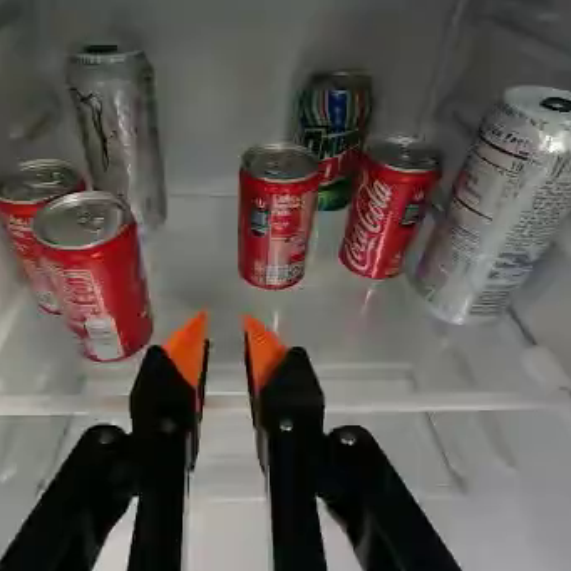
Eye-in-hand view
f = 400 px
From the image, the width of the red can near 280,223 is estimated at 5.4 cm.
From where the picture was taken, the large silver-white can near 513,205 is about 22.9 cm away.
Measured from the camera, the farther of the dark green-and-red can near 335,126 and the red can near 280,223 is the dark green-and-red can.
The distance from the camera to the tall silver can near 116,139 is 31.4 cm.
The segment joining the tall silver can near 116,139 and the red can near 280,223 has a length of 14.7 cm.
